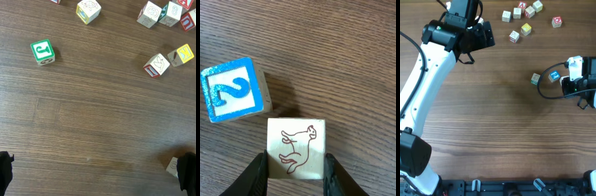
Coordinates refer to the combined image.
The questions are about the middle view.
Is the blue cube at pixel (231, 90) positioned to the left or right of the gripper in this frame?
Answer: The blue cube at pixel (231, 90)? left.
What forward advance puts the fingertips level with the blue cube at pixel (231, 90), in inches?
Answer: Around 0.5 in forward.
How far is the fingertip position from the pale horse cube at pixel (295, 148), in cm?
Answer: About 1.1 cm.
